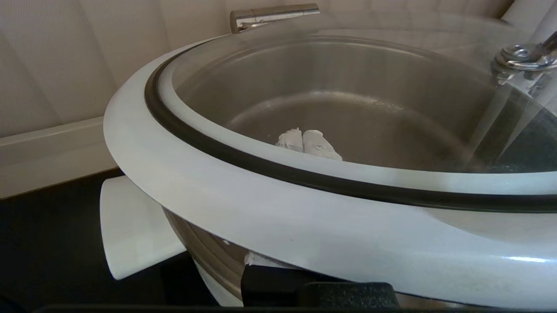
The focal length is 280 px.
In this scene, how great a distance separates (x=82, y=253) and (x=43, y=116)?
192 millimetres

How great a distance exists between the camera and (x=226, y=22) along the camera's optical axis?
14.07 inches

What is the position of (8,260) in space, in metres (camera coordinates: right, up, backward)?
(-0.245, -0.091, -0.253)

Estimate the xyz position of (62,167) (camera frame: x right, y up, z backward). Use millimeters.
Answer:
(-263, -9, -338)

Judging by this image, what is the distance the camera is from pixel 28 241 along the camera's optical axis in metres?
0.266

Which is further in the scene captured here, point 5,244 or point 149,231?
point 5,244

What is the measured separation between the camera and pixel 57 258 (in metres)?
0.255

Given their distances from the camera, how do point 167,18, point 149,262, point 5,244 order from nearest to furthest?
point 149,262
point 5,244
point 167,18

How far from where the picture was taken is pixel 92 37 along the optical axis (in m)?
0.310

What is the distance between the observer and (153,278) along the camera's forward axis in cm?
24.2

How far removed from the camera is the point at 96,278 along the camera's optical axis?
243mm

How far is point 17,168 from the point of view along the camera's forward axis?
334mm

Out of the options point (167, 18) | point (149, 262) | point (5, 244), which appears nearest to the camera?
point (149, 262)

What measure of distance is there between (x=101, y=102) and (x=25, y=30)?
98mm

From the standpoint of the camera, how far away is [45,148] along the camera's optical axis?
1.111 ft

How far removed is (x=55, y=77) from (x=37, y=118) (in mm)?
60

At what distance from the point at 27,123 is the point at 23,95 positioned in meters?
0.036

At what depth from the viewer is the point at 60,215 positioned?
0.941 ft

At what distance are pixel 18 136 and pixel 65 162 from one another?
5.8 cm

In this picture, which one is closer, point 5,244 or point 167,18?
point 5,244

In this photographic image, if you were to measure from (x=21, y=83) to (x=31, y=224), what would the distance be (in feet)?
0.519

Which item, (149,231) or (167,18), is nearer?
(149,231)

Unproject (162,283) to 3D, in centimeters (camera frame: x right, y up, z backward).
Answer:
(-10.0, -10.5, -23.9)
